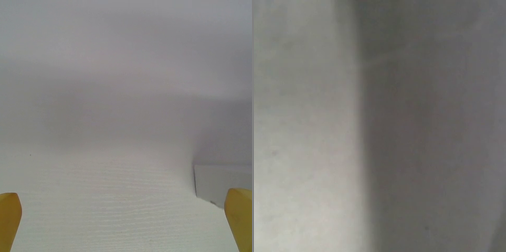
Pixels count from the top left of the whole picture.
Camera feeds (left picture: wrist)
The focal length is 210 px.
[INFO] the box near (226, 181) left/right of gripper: right
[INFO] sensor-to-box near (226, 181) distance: 20.2cm
